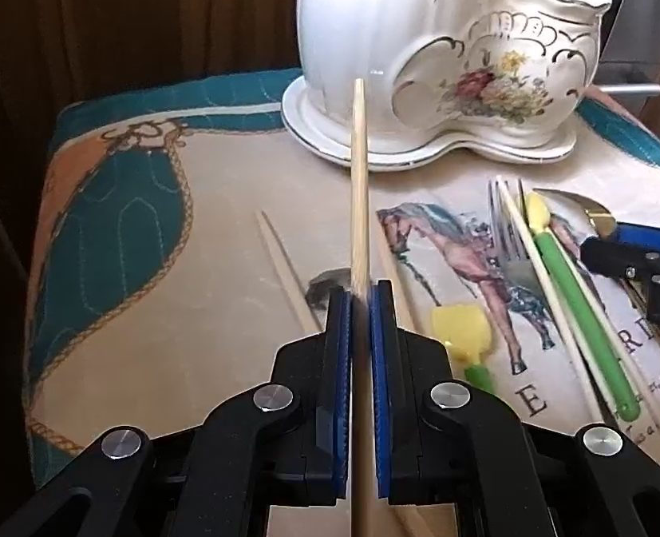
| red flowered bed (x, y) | red flowered bed not found |
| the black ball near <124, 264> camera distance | not in frame |
| white two-pot ceramic holder position in the image | <426, 28> |
| the point at <136, 185> z distance from camera | 0.236 metres |
